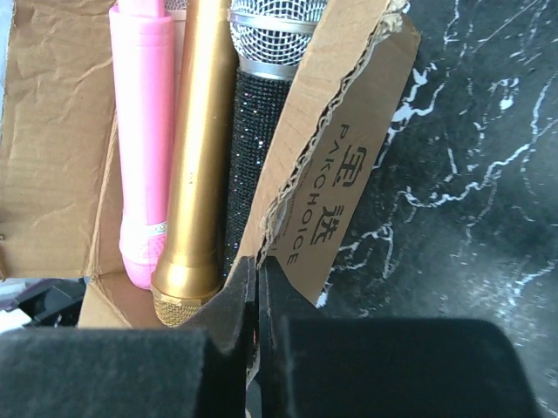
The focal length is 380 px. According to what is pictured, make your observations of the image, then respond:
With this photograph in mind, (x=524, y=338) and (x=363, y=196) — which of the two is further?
(x=363, y=196)

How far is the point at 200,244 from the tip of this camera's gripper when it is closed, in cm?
7.1

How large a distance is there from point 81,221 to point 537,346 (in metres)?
0.304

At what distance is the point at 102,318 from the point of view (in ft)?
0.812

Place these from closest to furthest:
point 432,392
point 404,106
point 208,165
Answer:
point 432,392 → point 208,165 → point 404,106

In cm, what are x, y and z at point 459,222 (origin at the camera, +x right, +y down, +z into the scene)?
(11.8, 0.9, 25.2)

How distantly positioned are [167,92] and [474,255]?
0.213 meters

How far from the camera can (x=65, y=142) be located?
9.31 inches

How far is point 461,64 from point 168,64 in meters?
0.184

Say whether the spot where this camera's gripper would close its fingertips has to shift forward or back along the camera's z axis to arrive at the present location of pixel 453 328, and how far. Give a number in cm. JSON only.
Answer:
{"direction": "back", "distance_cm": 11.4}

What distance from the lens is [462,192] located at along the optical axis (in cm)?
25.1

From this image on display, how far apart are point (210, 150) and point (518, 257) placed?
0.637 feet

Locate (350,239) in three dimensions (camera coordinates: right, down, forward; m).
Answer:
(0.056, 0.024, 0.300)

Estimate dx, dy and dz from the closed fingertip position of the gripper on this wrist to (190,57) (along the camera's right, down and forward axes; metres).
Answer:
(-0.030, -0.093, 0.034)

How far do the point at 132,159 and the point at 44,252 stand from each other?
101mm

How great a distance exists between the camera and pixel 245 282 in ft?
0.354

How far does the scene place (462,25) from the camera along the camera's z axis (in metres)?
0.246

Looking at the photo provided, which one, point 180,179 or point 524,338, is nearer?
point 180,179

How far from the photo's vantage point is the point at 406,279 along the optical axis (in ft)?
0.902

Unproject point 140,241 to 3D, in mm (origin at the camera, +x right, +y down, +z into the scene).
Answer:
(-88, 21, 238)

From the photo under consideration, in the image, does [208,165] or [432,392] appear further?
[208,165]

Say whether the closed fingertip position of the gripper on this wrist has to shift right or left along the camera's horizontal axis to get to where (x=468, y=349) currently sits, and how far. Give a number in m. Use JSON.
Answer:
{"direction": "right", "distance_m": 0.030}

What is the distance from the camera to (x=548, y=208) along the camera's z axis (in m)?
0.223

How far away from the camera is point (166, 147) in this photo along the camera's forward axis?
21.7cm

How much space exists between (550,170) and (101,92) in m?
0.273

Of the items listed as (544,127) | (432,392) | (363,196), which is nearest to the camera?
(432,392)

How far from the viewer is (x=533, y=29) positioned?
22.4 cm
